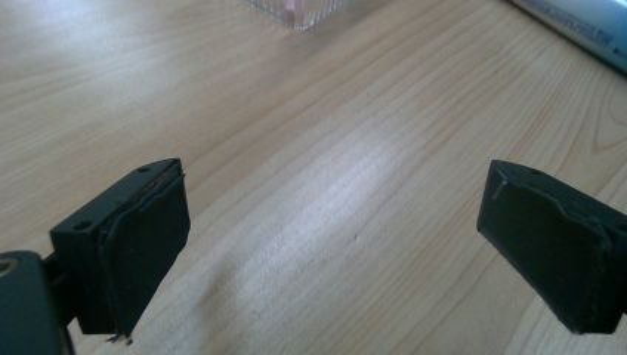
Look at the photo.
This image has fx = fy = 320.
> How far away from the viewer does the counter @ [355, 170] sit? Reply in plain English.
The camera is separated from the counter @ [355, 170] by 0.152 m.
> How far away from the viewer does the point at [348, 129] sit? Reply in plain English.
The camera is separated from the point at [348, 129] by 0.165 m.
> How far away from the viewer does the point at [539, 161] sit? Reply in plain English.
The camera is separated from the point at [539, 161] by 0.162 m.
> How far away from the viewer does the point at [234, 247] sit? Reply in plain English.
The camera is separated from the point at [234, 247] by 0.130 m.
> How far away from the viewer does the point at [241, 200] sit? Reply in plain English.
The camera is separated from the point at [241, 200] by 0.141 m.
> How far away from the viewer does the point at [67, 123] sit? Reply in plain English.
The camera is separated from the point at [67, 123] by 0.156 m.
